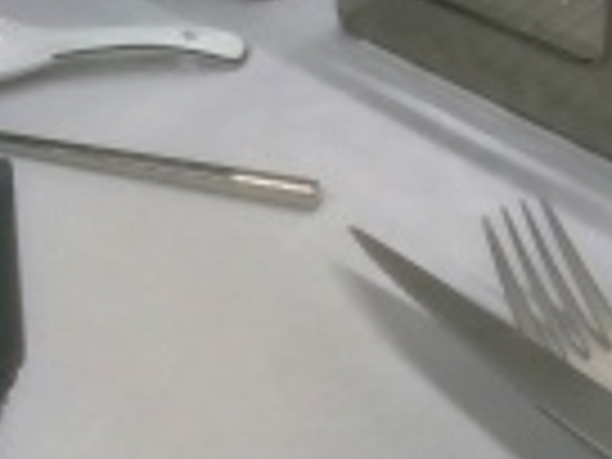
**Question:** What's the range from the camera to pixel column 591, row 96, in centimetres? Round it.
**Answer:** 27 centimetres.

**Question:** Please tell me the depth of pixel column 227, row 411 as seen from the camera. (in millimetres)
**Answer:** 238 millimetres.

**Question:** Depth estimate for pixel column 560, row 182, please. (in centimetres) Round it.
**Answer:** 28 centimetres.

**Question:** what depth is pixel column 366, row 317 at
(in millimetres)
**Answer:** 255 millimetres.

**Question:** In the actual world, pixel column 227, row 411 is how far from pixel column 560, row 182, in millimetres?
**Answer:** 117 millimetres.

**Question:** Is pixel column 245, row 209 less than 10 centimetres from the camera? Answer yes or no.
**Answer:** No.

